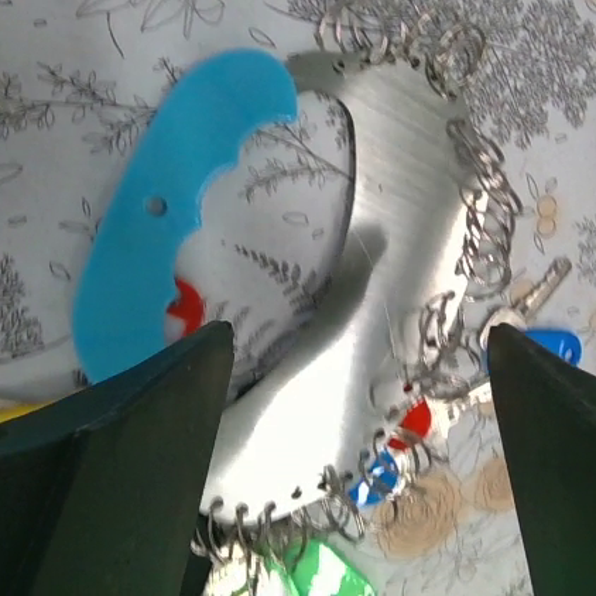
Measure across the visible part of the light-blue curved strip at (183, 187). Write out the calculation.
Physical span ≈ 11.2 cm
Endpoints: (80, 366), (262, 51)
Span in the image = sqrt((262 - 80)^2 + (366 - 51)^2) = 364 px
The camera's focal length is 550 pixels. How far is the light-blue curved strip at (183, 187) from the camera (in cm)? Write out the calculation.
Depth = focal length * physical span / span in the image = 550 * 11.2 / 364 = 16.9 cm
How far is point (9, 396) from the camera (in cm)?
16.2
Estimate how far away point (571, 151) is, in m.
0.223
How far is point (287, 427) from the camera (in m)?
0.189
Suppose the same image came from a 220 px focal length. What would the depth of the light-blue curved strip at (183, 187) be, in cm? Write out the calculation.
Depth = focal length * physical span / span in the image = 220 * 11.2 / 364 = 6.8 cm
